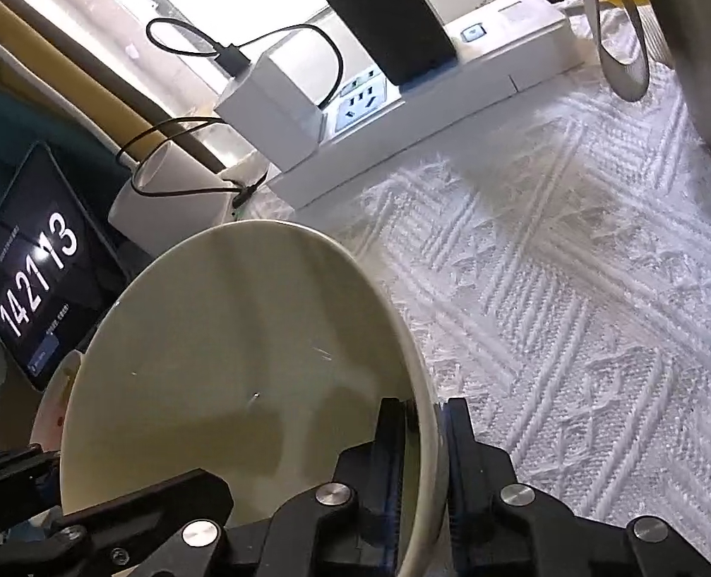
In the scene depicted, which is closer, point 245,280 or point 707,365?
point 707,365

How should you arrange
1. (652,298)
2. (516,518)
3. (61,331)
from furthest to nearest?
1. (61,331)
2. (652,298)
3. (516,518)

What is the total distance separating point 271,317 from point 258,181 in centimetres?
19.0

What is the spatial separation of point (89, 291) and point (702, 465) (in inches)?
17.80

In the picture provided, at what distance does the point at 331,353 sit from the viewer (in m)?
0.14

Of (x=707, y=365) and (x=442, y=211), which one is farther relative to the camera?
(x=442, y=211)

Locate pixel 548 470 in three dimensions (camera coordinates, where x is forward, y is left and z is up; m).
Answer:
(0.101, -0.050, -0.049)

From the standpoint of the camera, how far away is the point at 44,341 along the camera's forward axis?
15.57 inches

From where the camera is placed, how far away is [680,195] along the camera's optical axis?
111 millimetres

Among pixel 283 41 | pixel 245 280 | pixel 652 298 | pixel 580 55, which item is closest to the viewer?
pixel 652 298

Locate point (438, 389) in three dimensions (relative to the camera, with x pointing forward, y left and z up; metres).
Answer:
(0.137, -0.026, -0.033)

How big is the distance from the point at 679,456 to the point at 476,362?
69 millimetres

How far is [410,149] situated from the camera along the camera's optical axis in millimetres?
216

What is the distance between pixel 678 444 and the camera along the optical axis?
0.267ft

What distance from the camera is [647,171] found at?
0.12m

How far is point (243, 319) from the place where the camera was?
0.14 meters

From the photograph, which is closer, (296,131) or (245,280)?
(245,280)

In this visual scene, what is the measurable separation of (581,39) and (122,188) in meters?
0.35

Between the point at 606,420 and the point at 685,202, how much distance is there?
75 millimetres

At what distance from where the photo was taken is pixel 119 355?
13.6cm

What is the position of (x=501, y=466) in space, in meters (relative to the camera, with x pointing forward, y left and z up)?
(0.083, -0.030, -0.038)

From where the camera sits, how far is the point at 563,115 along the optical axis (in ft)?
0.53

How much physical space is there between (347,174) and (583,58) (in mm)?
139
